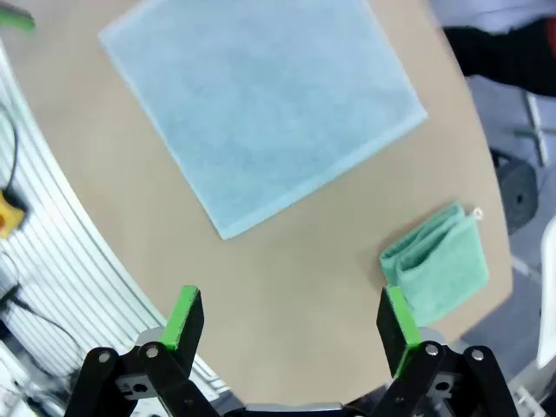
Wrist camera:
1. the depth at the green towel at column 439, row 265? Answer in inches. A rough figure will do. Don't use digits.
eighteen inches
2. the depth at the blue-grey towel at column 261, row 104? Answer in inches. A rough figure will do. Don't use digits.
fifteen inches
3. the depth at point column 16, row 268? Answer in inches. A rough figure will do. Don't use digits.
twenty-one inches
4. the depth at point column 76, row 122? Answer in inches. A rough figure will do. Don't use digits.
fourteen inches
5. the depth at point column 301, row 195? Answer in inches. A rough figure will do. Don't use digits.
seventeen inches
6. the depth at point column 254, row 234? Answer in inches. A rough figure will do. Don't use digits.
seventeen inches
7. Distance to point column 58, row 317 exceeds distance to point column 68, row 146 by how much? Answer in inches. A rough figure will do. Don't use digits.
nine inches
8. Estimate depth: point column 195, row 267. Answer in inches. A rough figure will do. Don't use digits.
seventeen inches
